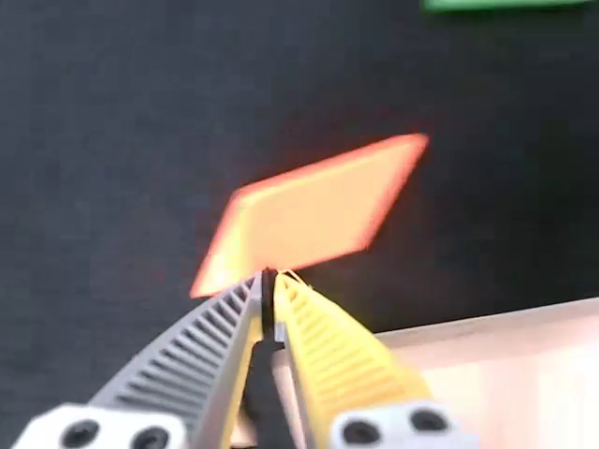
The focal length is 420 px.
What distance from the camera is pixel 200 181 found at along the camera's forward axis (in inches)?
4.27

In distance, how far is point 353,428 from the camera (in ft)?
0.236

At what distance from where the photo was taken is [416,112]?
0.102 meters

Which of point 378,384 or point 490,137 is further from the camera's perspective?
point 490,137

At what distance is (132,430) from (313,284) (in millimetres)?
62

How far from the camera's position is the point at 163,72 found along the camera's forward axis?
0.325 feet

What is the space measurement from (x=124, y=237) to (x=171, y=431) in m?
0.060

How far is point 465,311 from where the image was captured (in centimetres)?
12.3

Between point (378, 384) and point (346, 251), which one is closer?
point (378, 384)

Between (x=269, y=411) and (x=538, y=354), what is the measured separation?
8.4 cm

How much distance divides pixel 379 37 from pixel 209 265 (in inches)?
2.82

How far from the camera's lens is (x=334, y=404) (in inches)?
3.15

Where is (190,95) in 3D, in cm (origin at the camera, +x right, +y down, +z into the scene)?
(-2.3, -2.9, 10.1)

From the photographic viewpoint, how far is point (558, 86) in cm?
10.0

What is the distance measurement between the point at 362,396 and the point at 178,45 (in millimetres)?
84

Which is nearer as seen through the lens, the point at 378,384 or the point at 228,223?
the point at 378,384

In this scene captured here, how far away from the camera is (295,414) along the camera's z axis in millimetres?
138

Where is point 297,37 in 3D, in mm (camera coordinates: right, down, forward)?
(2, -41, 96)

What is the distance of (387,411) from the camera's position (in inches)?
2.93

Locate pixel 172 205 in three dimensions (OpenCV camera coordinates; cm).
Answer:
(-3.0, -0.4, 11.1)
